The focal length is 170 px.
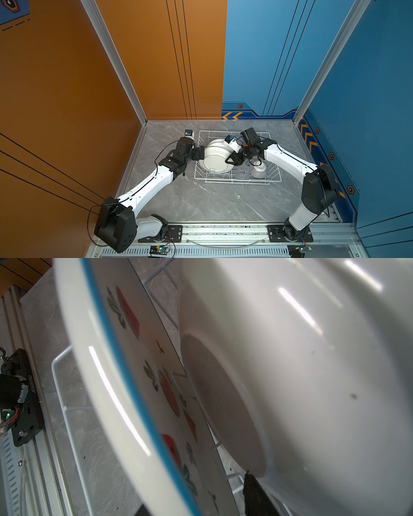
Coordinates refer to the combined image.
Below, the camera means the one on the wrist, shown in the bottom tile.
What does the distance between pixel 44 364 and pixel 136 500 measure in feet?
1.11

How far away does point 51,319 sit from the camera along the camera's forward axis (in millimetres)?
391

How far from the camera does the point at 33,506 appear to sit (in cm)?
30.6

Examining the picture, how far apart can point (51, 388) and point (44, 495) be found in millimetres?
182

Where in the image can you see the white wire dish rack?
(58,384)

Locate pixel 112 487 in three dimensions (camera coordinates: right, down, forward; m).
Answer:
(-0.142, 0.143, 0.266)

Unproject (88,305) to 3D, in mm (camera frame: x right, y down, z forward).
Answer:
(-30, -20, 44)

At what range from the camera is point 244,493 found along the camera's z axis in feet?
0.29

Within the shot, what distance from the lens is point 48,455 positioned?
317 millimetres

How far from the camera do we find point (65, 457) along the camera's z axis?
0.30m

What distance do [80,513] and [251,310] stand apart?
372 millimetres

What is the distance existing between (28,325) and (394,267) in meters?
0.61

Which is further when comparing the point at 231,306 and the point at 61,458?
the point at 61,458

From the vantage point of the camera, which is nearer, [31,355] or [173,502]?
[173,502]

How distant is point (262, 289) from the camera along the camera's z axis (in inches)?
1.96

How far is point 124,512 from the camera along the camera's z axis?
0.826 ft

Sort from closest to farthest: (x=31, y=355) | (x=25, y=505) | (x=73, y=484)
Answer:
1. (x=73, y=484)
2. (x=25, y=505)
3. (x=31, y=355)

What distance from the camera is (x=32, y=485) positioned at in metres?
0.31

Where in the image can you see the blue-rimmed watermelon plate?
[130,368]
